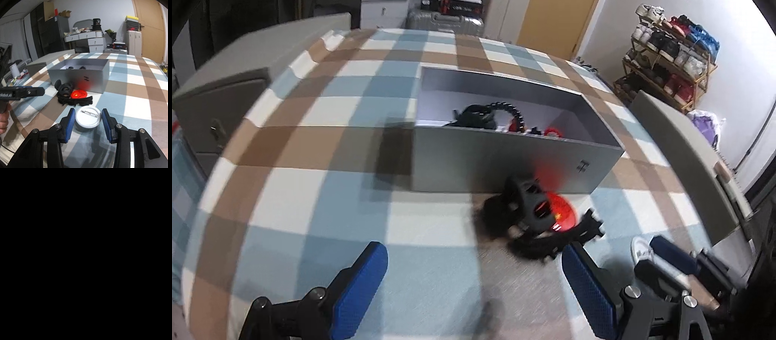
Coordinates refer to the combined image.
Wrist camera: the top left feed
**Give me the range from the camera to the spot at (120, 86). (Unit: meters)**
The depth is 0.216 meters.

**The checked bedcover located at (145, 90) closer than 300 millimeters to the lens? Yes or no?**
Yes.

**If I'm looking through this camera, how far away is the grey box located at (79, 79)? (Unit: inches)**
Close to 8.2 inches.

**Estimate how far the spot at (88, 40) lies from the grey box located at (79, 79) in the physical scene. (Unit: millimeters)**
The distance is about 1712 millimeters.

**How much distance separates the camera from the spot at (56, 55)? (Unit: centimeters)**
I'd estimate 64.1 centimeters.

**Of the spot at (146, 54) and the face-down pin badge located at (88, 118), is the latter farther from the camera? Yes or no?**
No.

